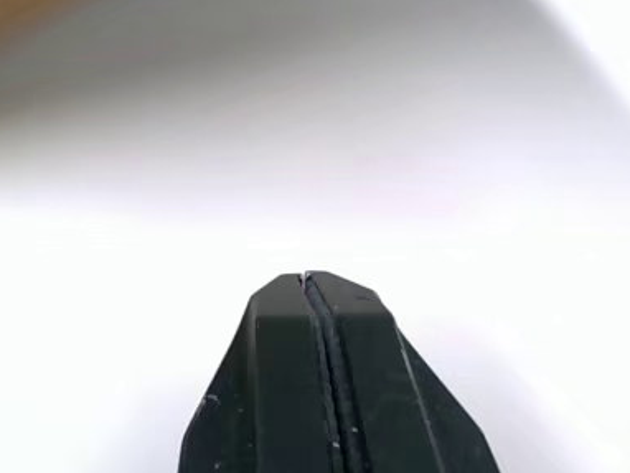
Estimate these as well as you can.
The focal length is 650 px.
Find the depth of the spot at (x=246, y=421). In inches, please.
2.5 inches

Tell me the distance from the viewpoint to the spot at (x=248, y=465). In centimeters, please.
6.0 centimeters

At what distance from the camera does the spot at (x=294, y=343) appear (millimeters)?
70 millimeters

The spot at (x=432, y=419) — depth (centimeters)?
6.6 centimeters

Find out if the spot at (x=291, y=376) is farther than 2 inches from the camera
yes

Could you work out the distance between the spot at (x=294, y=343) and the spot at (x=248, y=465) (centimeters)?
1.5 centimeters

